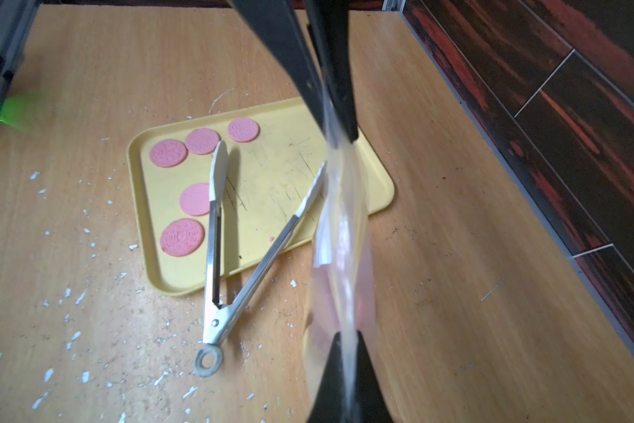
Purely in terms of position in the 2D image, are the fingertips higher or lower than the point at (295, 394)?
The fingertips are higher in the 2D image.
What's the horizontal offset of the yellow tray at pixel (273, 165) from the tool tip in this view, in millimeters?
Estimate: 100 millimeters left.
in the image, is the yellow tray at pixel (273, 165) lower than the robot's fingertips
No.
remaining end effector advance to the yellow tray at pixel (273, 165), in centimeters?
The yellow tray at pixel (273, 165): 26 centimeters.
